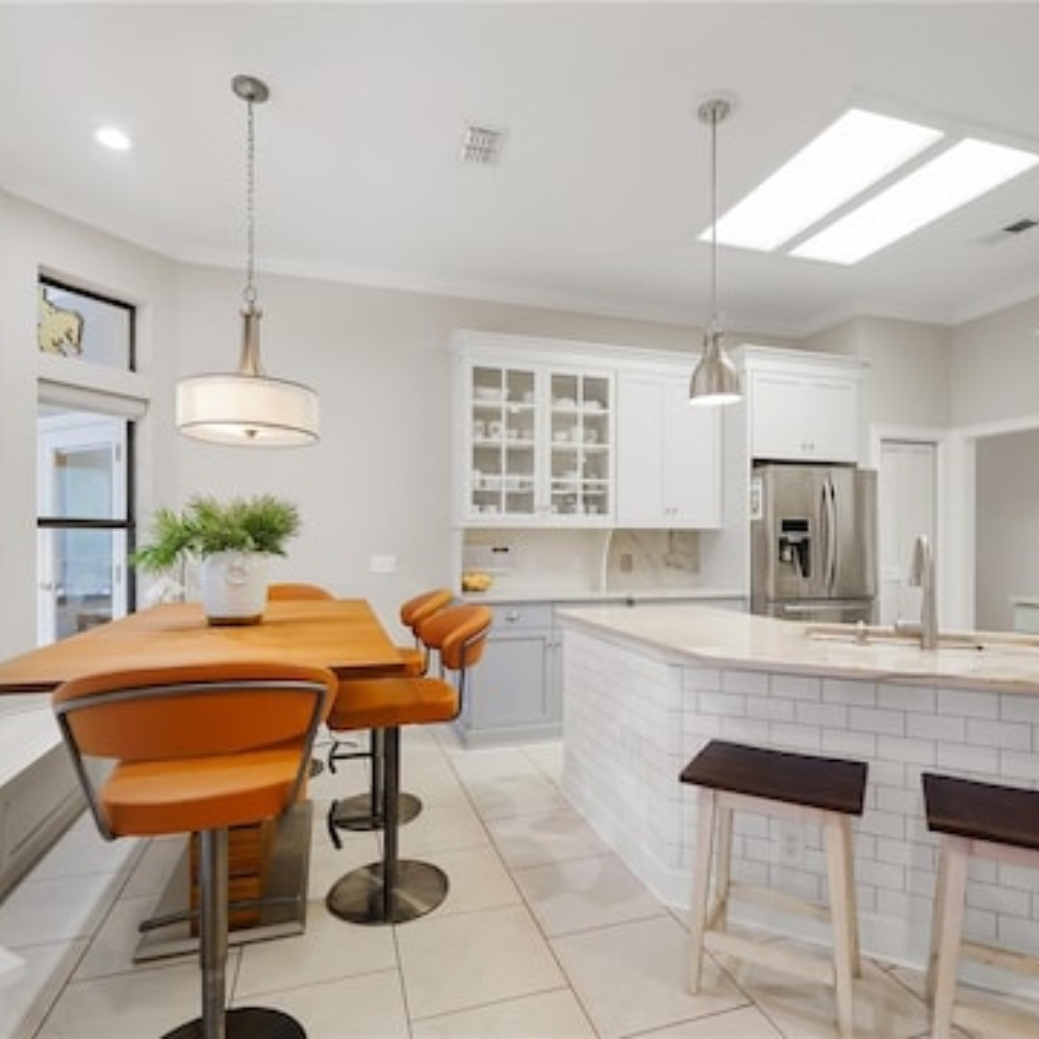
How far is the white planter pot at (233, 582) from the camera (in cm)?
245.9
